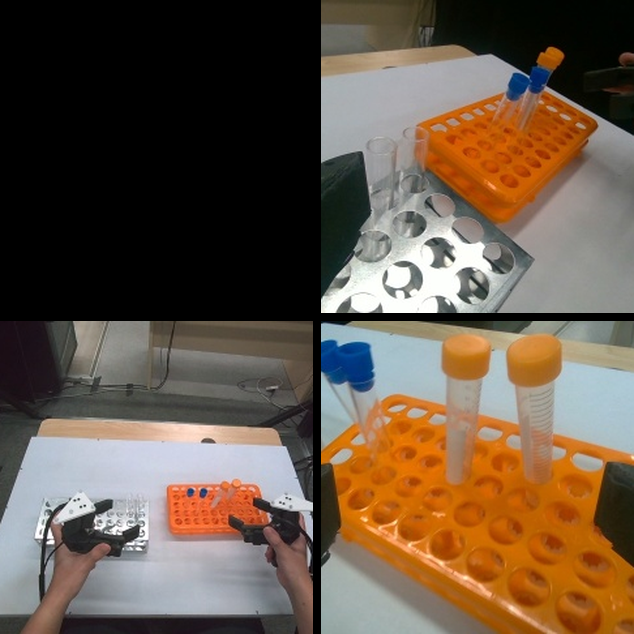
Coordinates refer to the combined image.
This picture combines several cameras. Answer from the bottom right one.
Q1. Say the depth of the orange rack @ (484, 550). Report lengths in cm. Use a full sentence.
A1. Seen from the camera, the orange rack @ (484, 550) lies at a depth of 14.7 centimetres.

Q2. What's the camera's distance to the point at (626, 554) (cm)? Use a full sentence.
A2. The estimated depth of the point at (626, 554) from the camera is 8.5 centimetres.

Q3. How far away does the point at (518, 373) sit from the point where this was shot (cm)? Use a full sentence.
A3. From the viewpoint of this photo, the point at (518, 373) is 11.2 centimetres away.

Q4. From the camera, how far is the point at (603, 375) (cm)? Use a full sentence.
A4. In camera coordinates, the point at (603, 375) has a depth of 33.4 centimetres.

Q5. Do you think the point at (590, 551) or the point at (581, 423) is closer to the camera? Use a full sentence.
A5. Looking at the point at (590, 551) and the point at (581, 423), what sits nearer the lens is the point at (590, 551).

Q6. Which of the point at (466, 356) or the point at (420, 440) is the shorter distance from the camera? Use a full sentence.
A6. Of the point at (466, 356) and the point at (420, 440), the camera is closer to the point at (466, 356).

